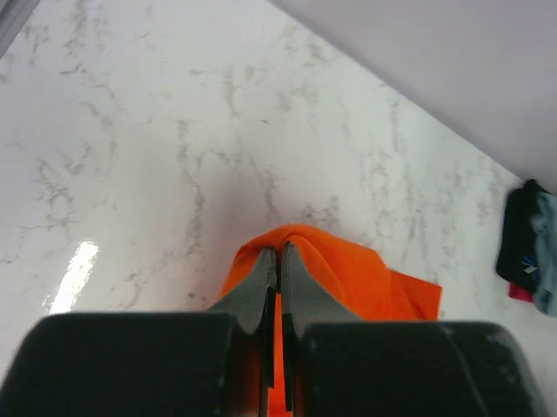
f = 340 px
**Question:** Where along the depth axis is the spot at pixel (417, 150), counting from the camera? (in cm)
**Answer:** The photo places the spot at pixel (417, 150) at a depth of 58.3 cm.

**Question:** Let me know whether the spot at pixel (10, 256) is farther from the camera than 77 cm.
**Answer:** no

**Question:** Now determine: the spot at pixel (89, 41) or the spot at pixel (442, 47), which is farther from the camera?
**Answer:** When the spot at pixel (89, 41) and the spot at pixel (442, 47) are compared by camera distance, the farther is the spot at pixel (442, 47).

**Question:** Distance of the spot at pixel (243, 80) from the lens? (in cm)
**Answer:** Looking through the camera, the spot at pixel (243, 80) is about 46.8 cm away.

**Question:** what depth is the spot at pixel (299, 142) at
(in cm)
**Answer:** From the viewpoint of this photo, the spot at pixel (299, 142) is 49.4 cm away.

